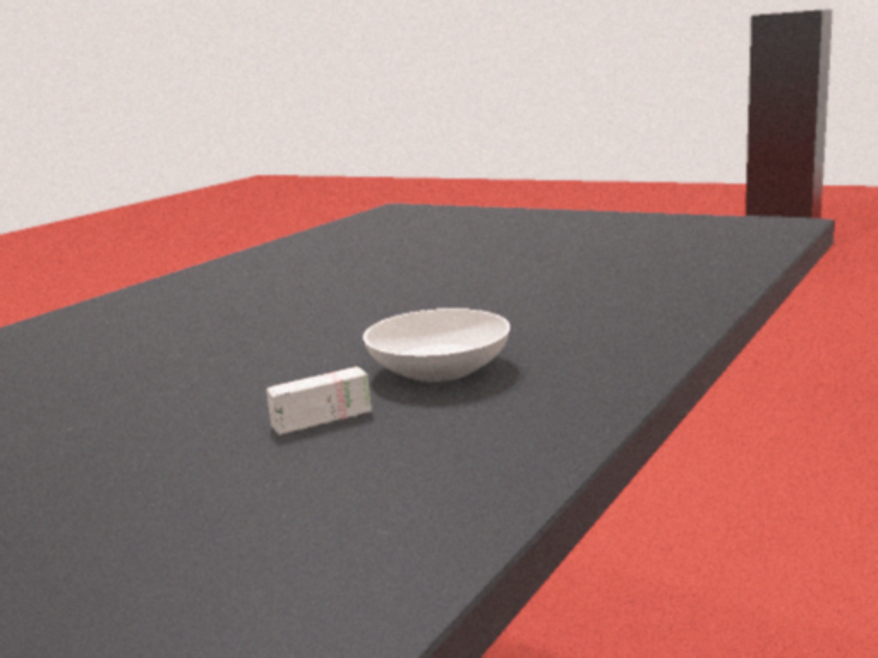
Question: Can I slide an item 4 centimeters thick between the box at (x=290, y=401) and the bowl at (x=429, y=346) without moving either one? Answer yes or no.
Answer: No

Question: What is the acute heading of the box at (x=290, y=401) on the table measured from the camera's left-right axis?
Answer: About 27 degrees

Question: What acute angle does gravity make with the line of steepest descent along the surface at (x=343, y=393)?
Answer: About 0 degrees

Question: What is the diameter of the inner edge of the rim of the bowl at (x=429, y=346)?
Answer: About 10 centimeters

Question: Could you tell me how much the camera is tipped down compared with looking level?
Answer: About 18 degrees

